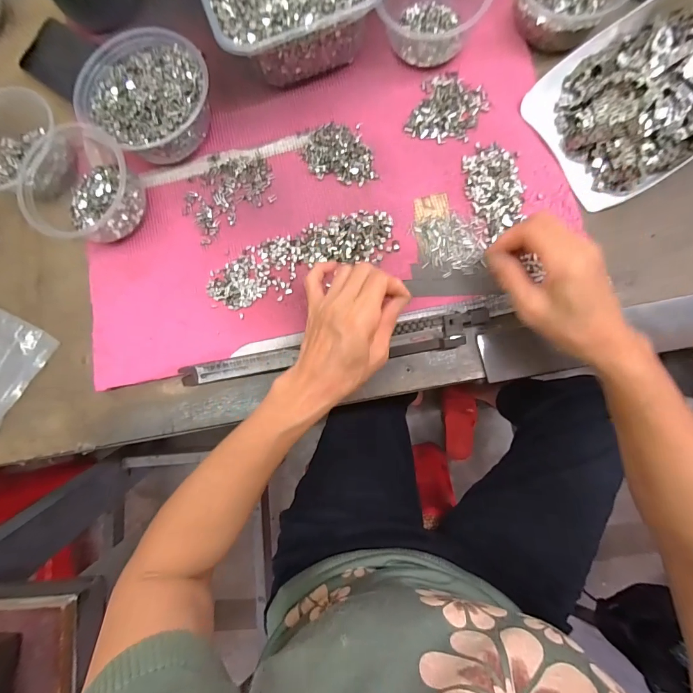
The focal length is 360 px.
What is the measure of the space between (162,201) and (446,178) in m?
0.314

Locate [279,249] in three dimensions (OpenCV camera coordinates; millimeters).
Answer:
(-71, -103, 387)

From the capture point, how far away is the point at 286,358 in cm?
36.2

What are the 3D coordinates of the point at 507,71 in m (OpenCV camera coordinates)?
(0.174, -0.297, 0.392)

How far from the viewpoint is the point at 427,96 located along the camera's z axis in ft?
1.297

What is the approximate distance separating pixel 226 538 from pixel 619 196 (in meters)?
0.494

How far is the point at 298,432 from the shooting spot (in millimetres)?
304

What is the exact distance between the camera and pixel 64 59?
1.684ft

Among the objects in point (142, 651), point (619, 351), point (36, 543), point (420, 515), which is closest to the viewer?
point (142, 651)

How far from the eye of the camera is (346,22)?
35.1cm

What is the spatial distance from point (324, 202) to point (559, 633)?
0.433 m

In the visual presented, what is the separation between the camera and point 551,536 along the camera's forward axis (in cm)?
48.7

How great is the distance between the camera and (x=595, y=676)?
0.237m

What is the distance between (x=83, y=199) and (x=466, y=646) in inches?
21.24

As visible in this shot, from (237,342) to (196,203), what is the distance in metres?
0.166

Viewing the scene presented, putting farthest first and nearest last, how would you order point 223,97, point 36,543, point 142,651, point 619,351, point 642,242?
point 36,543 → point 223,97 → point 642,242 → point 619,351 → point 142,651

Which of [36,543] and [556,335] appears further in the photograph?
[36,543]

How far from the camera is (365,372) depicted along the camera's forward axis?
30.5 centimetres

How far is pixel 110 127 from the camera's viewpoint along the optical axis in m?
0.365

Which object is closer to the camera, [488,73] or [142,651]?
[142,651]

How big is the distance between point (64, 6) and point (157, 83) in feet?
0.625

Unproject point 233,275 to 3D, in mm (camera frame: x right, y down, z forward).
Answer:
(-120, -75, 385)
